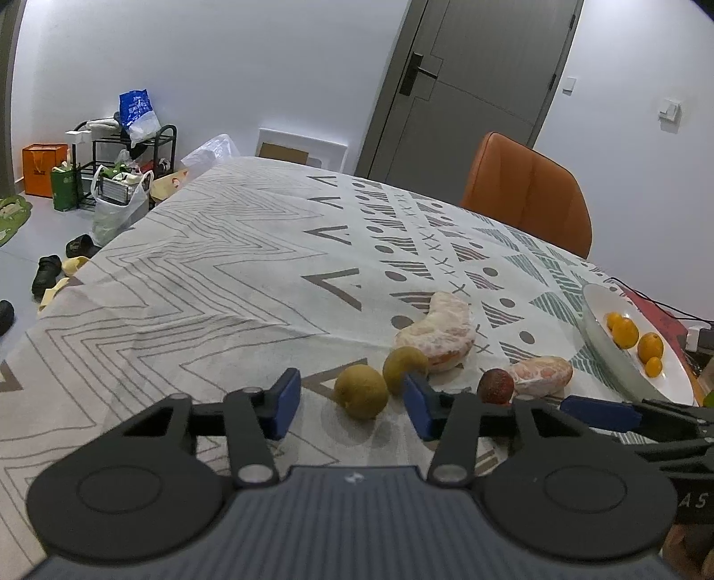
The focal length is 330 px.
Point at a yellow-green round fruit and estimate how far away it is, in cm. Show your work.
Position in the image: (360, 393)
Edge pixels: (342, 372), (381, 411)
Apparent size = sqrt((381 - 342)^2 + (411 - 372)^2) = 55 px
Actual size ≈ 2.7 cm
Depth = focal length * actual size / apparent size = 330 * 2.7 / 55 = 16.2 cm
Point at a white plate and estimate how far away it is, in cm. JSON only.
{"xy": [633, 385], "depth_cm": 21.8}
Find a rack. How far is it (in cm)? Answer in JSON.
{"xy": [167, 134], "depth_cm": 137.8}
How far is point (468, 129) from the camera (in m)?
1.47
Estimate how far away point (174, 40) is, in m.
1.10
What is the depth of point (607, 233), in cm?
98.9
